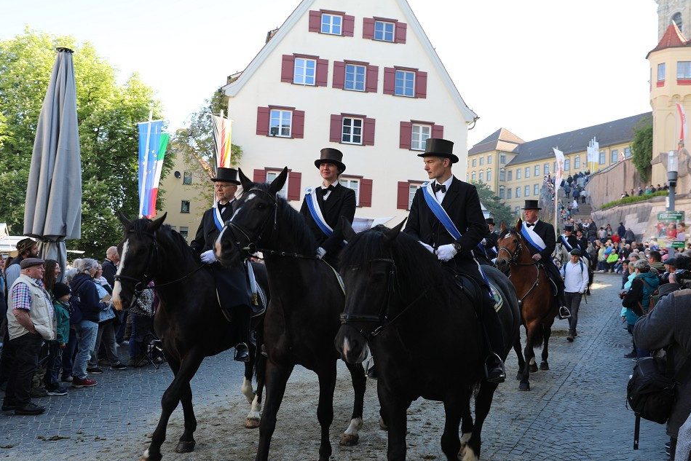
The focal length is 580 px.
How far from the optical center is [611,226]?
43.4m

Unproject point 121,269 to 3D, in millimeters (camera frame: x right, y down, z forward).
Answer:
(-1973, 340, 5137)

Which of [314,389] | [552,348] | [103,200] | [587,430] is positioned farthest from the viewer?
[103,200]

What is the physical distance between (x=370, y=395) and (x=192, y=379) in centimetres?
291

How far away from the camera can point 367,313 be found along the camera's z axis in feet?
11.6

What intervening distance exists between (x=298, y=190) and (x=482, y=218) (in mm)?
24061

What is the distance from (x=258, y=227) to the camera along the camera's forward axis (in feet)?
15.5

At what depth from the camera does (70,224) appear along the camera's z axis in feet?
30.1

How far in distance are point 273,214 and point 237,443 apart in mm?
2418

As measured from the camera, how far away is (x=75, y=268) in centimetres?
1014

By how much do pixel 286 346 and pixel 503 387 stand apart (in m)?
4.58

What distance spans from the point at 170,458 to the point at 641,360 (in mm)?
4045

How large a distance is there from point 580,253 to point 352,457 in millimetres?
10313

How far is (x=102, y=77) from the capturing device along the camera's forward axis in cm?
3222

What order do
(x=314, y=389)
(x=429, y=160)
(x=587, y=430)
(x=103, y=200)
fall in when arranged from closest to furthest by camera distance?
(x=429, y=160)
(x=587, y=430)
(x=314, y=389)
(x=103, y=200)

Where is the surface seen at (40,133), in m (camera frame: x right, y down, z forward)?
(-4.87, -1.55, 9.37)

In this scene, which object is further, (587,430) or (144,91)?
(144,91)

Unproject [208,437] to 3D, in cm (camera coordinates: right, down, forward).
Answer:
(-140, 211, 592)

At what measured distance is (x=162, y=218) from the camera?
5457 mm

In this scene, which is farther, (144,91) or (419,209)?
(144,91)

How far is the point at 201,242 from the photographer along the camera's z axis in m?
6.82

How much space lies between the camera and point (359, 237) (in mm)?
3760

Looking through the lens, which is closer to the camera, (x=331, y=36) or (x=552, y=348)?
(x=552, y=348)
